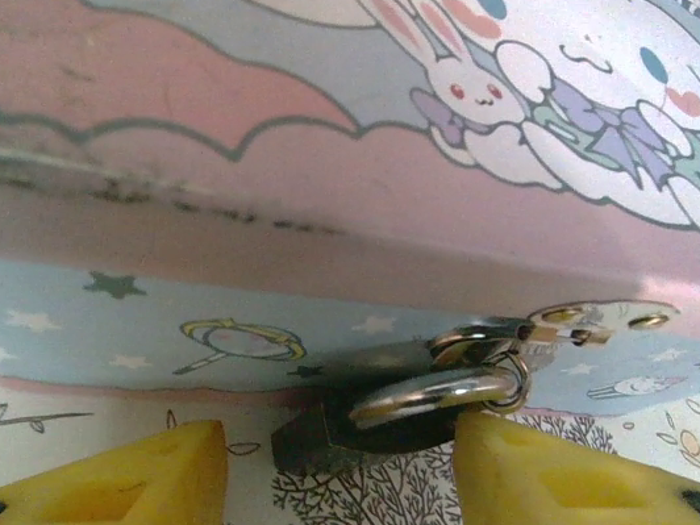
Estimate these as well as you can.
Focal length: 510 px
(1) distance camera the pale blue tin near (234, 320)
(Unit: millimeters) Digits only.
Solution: 68
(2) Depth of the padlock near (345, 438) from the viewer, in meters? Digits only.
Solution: 0.085
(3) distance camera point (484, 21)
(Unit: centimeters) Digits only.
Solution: 7.4
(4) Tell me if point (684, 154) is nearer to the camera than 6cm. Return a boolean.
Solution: False
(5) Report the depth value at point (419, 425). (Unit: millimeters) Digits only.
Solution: 91
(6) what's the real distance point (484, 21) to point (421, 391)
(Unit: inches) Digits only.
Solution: 2.2
